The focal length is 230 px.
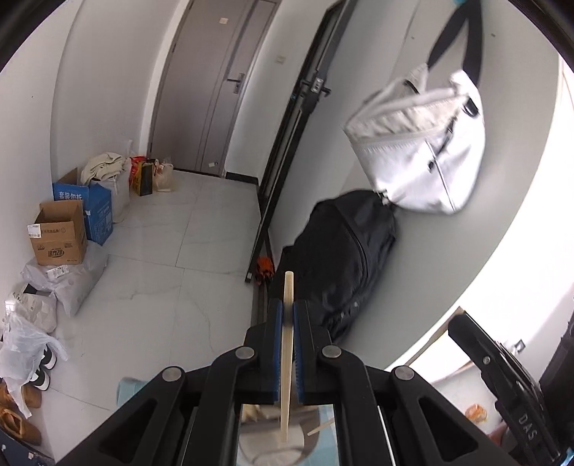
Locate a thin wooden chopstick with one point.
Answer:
(286, 370)

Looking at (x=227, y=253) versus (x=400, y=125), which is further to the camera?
(x=227, y=253)

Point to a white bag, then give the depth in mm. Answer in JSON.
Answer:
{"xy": [419, 142], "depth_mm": 254}

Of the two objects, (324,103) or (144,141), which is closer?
(324,103)

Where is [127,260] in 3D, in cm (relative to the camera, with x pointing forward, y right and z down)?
(101.1, -82.7, 12.8)

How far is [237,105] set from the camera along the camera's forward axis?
1.974 m

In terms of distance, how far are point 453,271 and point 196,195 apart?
1.873m

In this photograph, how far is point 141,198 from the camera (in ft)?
4.970

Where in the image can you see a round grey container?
(275, 456)

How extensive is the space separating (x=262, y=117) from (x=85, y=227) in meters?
1.806

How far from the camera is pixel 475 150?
0.247 m

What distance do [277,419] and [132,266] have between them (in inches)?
43.13

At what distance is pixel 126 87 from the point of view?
1176mm

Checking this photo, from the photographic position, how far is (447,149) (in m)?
0.256

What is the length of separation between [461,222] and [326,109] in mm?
884

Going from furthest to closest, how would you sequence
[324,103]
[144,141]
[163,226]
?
[144,141], [163,226], [324,103]

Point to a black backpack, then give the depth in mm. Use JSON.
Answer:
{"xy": [339, 256], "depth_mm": 444}

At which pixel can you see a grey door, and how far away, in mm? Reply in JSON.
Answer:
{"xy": [210, 86], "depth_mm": 1812}

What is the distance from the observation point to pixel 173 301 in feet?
3.056

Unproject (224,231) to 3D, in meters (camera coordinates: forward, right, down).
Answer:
(1.537, -0.416, -0.015)

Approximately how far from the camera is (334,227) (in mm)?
478

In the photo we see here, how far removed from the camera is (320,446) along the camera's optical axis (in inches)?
11.31
